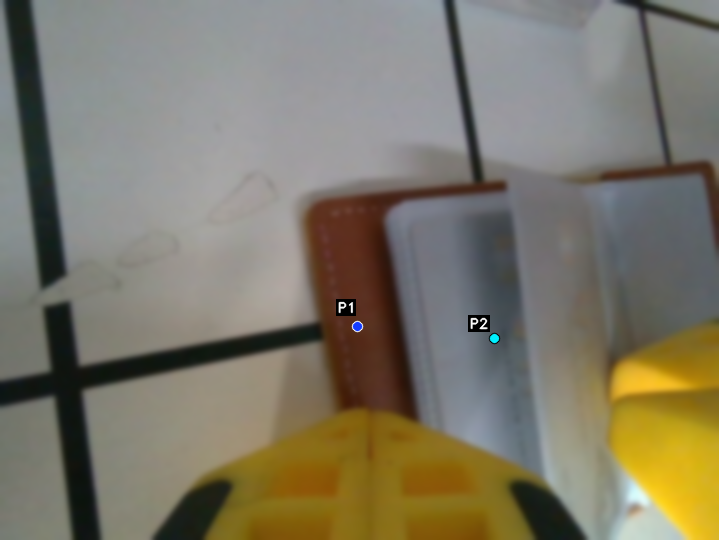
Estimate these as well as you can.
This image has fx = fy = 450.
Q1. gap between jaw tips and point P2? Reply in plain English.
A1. 37 millimeters, roughly.

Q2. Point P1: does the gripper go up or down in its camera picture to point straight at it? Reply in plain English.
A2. Up.

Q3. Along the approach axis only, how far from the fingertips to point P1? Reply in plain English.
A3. 12 millimeters from the fingertips.

